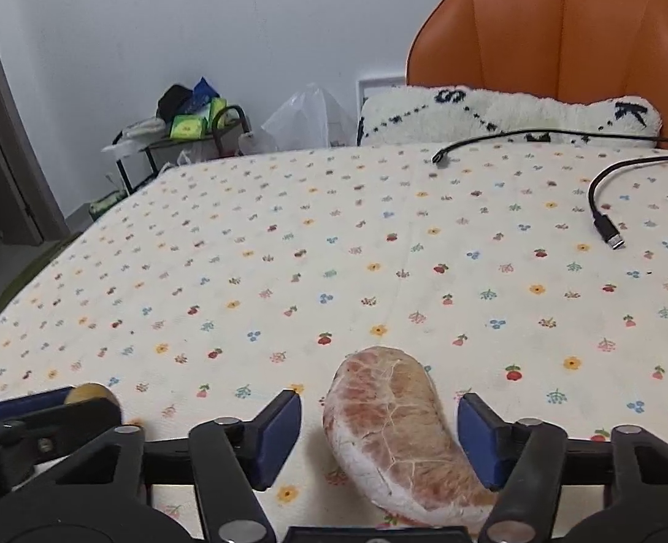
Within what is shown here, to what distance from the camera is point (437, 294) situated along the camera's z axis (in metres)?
0.22

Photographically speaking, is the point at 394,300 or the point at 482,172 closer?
the point at 394,300

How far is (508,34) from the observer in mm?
637

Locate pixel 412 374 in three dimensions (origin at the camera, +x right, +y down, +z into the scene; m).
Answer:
(0.030, 0.040, 0.171)

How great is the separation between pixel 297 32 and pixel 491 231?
1545 mm

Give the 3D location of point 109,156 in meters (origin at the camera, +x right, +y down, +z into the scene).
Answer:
(-1.034, -0.526, 1.873)

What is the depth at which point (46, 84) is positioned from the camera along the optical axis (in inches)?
79.89

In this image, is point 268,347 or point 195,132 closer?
point 268,347

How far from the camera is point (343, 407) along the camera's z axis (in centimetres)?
15.2

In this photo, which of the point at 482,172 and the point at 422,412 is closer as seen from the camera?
the point at 422,412

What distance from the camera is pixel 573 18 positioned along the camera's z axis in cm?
56.9

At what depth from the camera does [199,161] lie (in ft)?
5.70

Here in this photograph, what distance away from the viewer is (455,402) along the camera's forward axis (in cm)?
16.8

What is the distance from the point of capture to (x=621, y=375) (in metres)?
0.15

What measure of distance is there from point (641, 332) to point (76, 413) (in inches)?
9.12

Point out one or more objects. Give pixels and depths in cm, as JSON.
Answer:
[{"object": "orange chair", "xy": [556, 46], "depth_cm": 60.8}, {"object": "peeled pink pomelo segment", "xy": [402, 432], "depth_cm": 14.6}, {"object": "white cushion", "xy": [506, 116], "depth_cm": 59.7}]

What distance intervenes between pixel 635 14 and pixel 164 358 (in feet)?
2.35

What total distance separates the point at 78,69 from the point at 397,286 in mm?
2389
